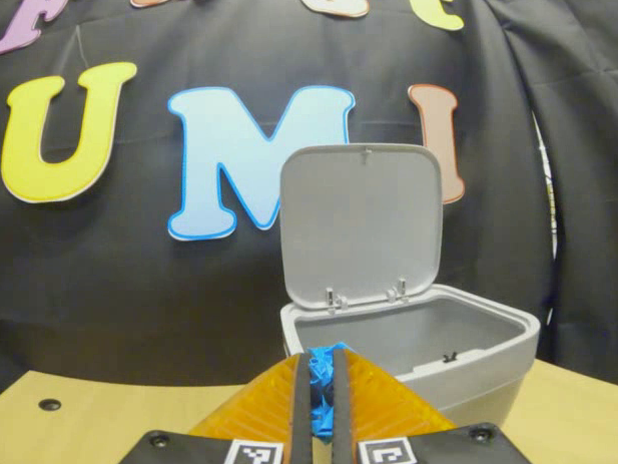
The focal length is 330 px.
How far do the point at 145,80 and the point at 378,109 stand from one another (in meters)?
0.550

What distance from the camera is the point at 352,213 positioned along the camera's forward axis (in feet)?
1.331

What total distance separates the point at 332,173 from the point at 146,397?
25.00 inches

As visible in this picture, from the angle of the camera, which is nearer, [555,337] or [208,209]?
[208,209]

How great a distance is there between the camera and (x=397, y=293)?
1.400 feet

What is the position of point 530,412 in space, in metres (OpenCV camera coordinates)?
(0.395, 0.383, 0.388)

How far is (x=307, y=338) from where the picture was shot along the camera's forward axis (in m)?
0.386

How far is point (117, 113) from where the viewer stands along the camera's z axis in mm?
547

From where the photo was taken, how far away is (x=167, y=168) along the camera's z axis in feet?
1.926

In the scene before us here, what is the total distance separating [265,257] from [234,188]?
0.553ft

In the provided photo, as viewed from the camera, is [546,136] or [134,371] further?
[546,136]

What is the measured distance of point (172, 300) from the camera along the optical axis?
606mm

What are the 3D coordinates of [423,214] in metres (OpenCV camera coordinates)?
(0.162, -0.026, 0.432)

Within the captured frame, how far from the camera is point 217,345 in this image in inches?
25.16

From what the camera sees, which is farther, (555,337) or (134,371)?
(555,337)

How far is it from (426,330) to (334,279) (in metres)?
0.172

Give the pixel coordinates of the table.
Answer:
[97,433]

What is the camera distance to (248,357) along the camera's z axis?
0.659 meters
